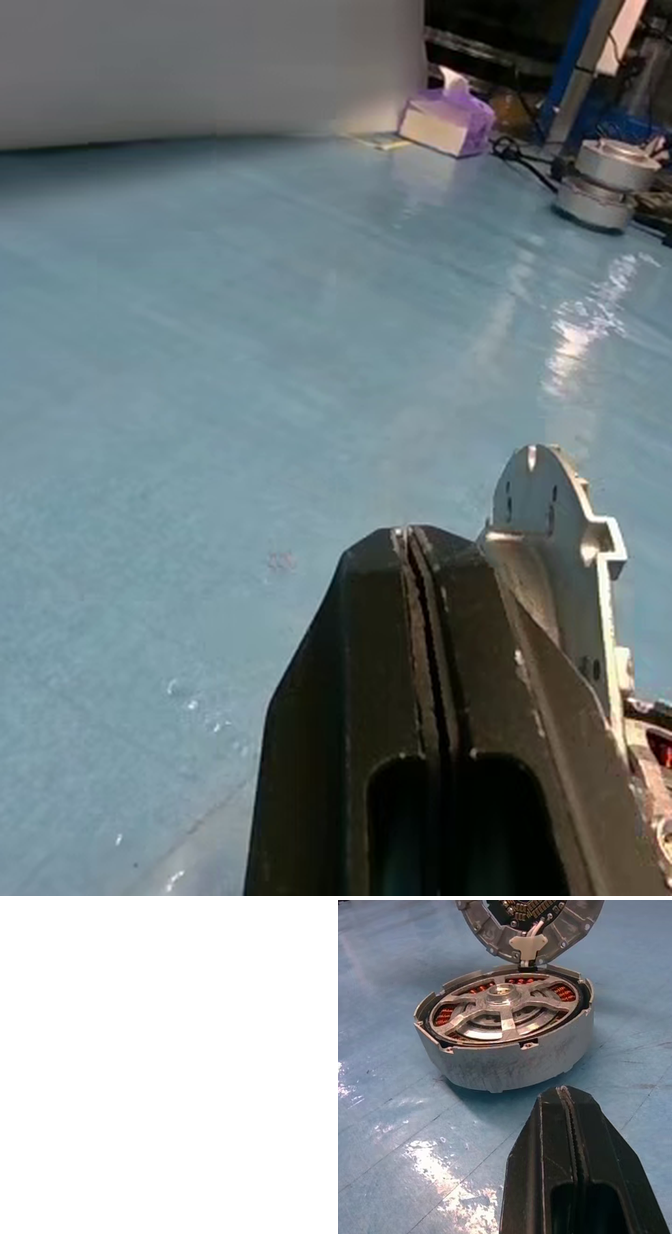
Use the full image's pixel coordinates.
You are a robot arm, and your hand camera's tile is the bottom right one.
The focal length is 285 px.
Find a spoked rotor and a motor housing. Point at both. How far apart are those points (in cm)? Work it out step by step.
Spoked rotor: at (503, 1009), depth ≈ 15.3 cm
Motor housing: at (509, 1046), depth ≈ 12.3 cm
Gap across the image ≈ 2.2 cm
Depth gap = 15.3 − 12.3 = 3.0 cm
Straight-line distance = √(gap across the image² + depth gap²) = √(2.2² + 3.0²) = 3.7 cm
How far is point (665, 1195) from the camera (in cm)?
10.2
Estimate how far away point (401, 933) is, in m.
0.436
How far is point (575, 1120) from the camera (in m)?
0.076
